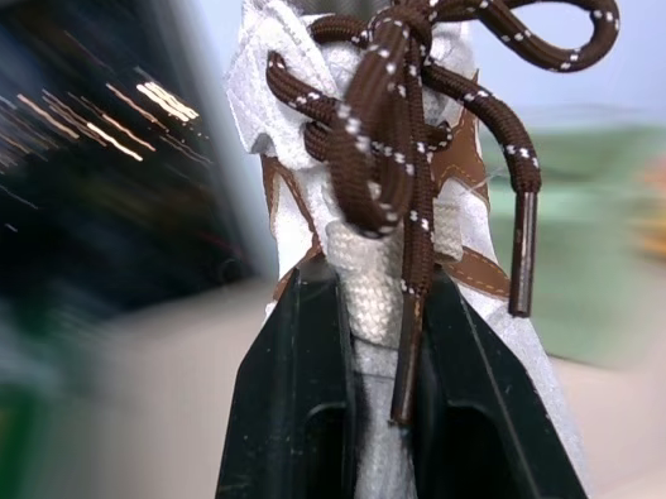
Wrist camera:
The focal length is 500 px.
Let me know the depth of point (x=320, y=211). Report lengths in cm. 9 cm
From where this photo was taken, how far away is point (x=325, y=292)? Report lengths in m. 0.08 m
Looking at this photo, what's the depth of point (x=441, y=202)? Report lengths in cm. 10 cm
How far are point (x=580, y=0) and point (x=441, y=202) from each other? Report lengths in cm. 4 cm
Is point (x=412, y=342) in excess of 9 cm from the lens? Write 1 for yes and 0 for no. 0
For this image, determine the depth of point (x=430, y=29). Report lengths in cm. 8 cm
